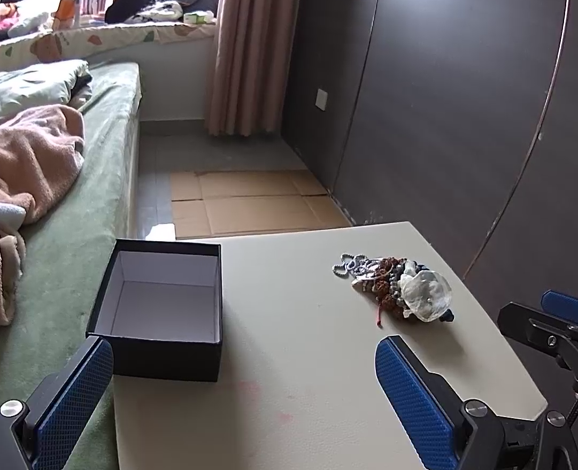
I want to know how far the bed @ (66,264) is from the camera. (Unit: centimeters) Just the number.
30.9
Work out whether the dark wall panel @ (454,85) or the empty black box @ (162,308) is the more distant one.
dark wall panel
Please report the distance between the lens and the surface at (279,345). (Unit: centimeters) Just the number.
29.7
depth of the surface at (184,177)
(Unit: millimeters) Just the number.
1362
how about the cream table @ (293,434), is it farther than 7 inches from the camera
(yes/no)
Yes.
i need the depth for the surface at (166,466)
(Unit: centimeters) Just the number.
18.2
